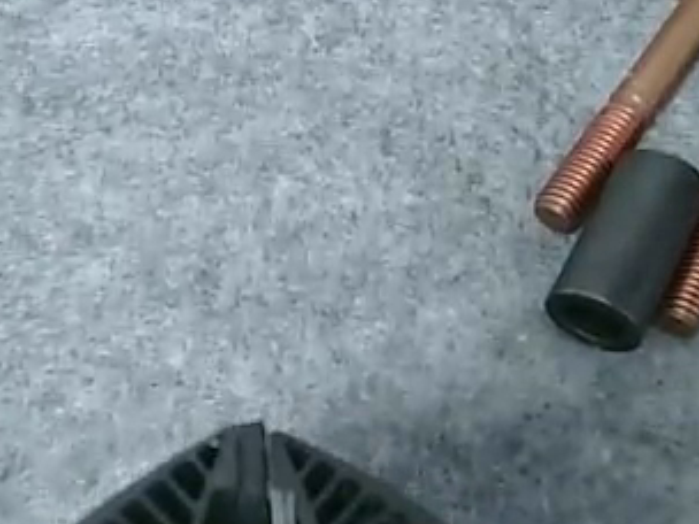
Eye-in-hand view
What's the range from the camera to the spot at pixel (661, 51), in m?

0.208 m

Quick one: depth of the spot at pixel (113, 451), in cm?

17.9 cm

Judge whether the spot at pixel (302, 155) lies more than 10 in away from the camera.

no

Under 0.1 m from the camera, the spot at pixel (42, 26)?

no

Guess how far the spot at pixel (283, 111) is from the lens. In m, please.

0.214 m

